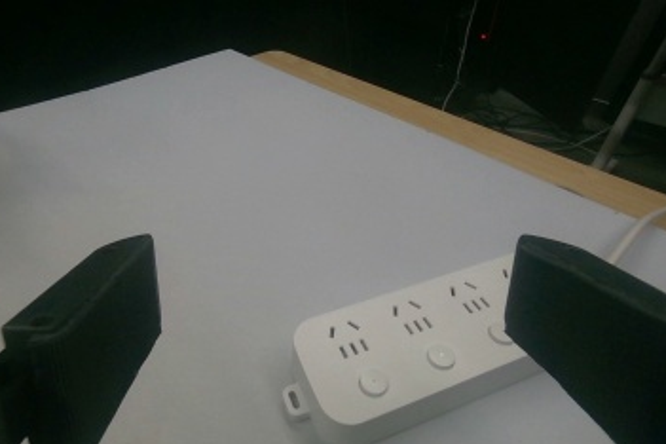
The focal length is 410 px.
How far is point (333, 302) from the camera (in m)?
0.294
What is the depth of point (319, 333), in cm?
23.7
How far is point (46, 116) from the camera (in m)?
0.519
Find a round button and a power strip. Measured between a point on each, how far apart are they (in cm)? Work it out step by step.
Round button: at (439, 353), depth: about 22.5 cm
Power strip: at (408, 353), depth: about 22.7 cm
Offset in the image plane: about 1.6 cm
Depth offset = 22.7 - 22.5 = 0.2 cm
Distance = sqrt(offset in the image plane^2 + depth offset^2) = sqrt(1.6^2 + 0.2^2) = 1.6 cm
